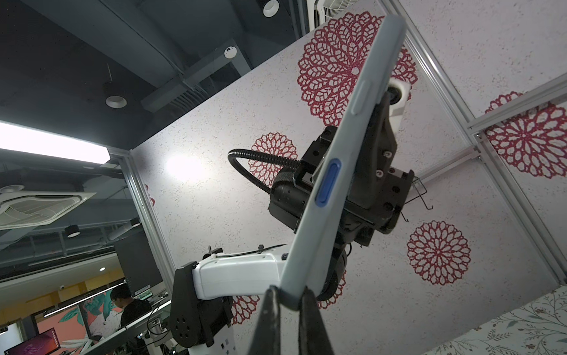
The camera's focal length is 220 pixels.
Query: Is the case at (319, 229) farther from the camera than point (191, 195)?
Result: Nope
